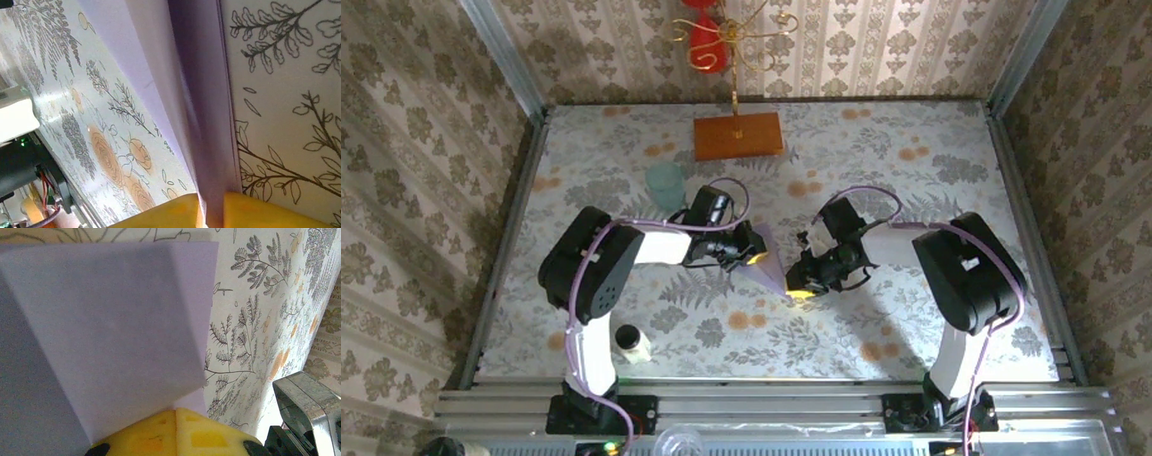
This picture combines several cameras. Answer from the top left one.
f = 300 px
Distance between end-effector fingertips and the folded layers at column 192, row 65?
Right now, the folded layers at column 192, row 65 is 45mm from the gripper tips.
